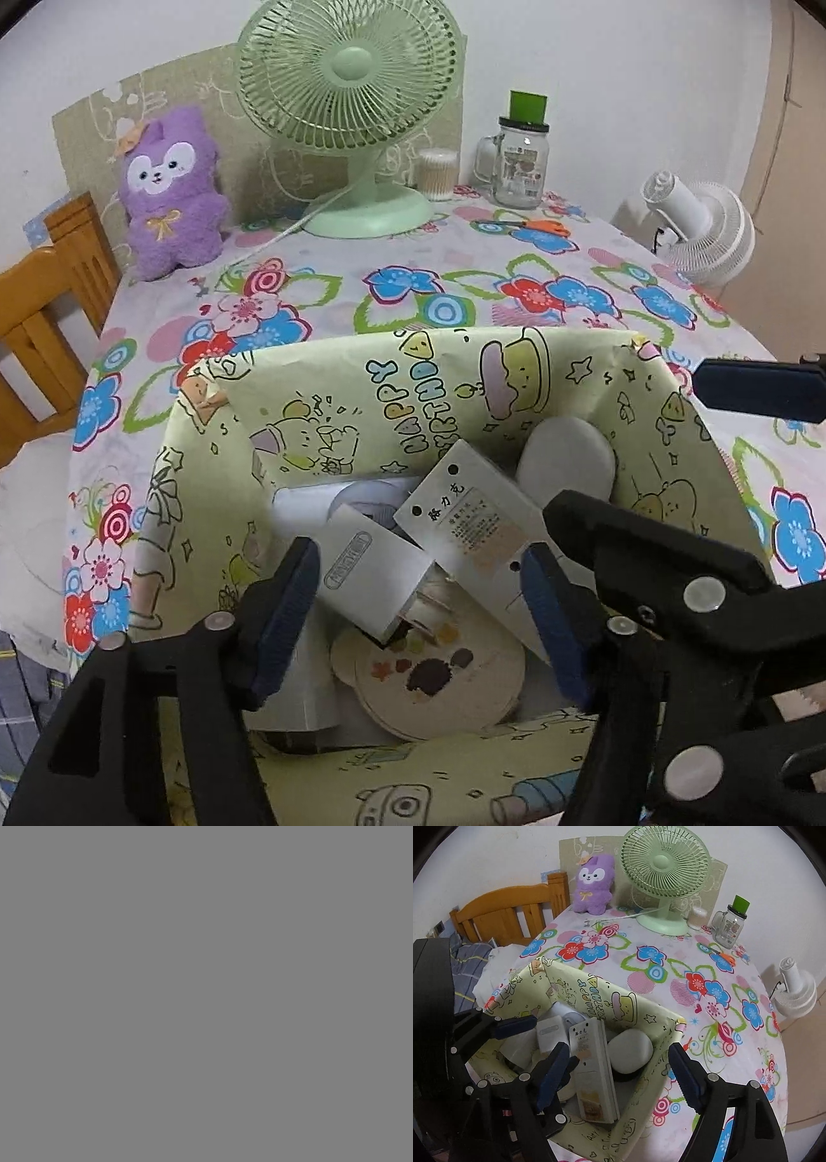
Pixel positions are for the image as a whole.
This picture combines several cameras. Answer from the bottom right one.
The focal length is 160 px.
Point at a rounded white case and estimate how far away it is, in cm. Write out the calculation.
Pixel: (630, 1053)
Edges: (610, 1063), (649, 1038)
Apparent size = √((649 - 610)² + (1063 - 1038)²) = 46 px
Actual size ≈ 5.3 cm
Distance from the camera = focal length × actual size / apparent size = 160 × 5.3 / 46 = 18.4 cm
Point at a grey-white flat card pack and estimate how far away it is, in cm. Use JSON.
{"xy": [591, 1066], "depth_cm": 16.1}
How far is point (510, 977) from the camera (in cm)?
29.2
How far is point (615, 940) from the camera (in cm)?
38.0
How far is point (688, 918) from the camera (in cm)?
46.8
